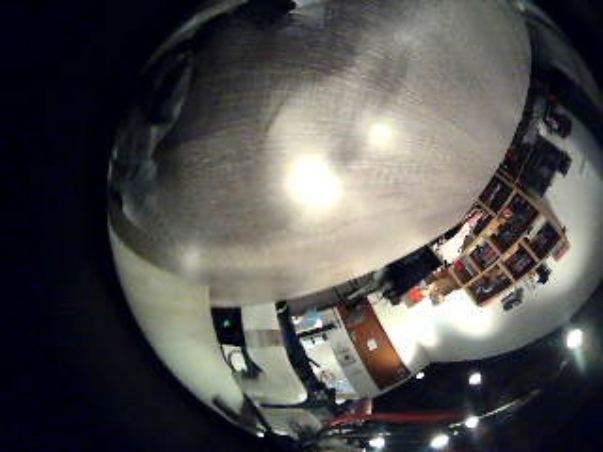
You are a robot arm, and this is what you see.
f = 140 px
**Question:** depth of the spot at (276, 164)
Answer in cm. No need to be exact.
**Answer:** 7

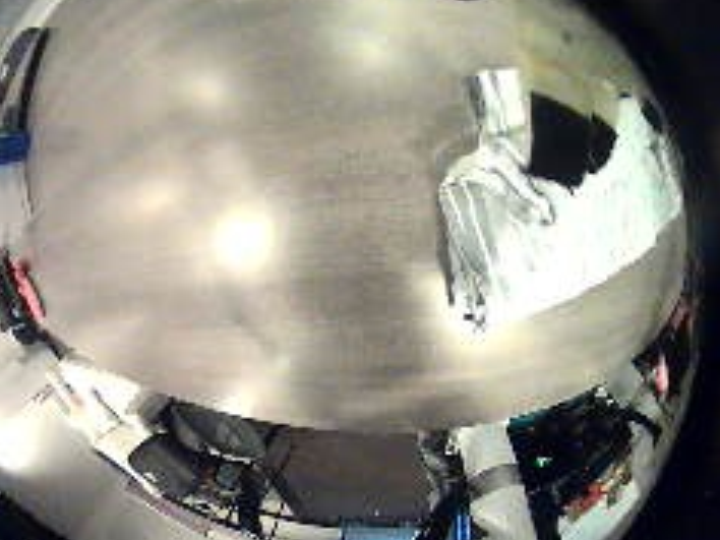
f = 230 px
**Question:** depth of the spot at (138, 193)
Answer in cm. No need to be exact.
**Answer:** 17

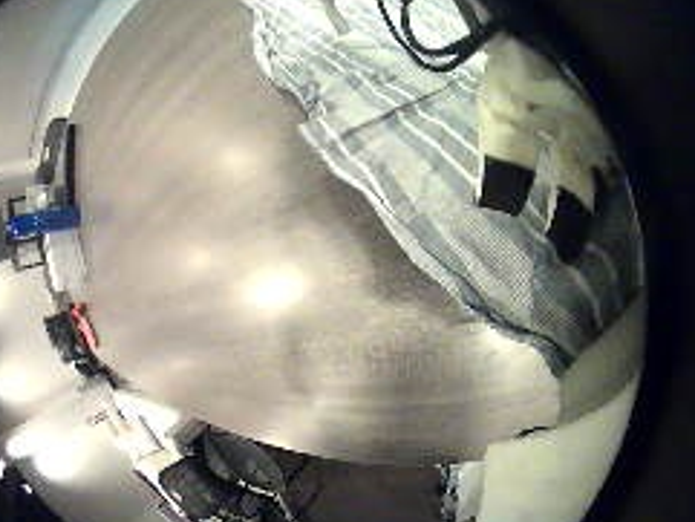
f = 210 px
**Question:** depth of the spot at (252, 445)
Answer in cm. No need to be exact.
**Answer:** 70

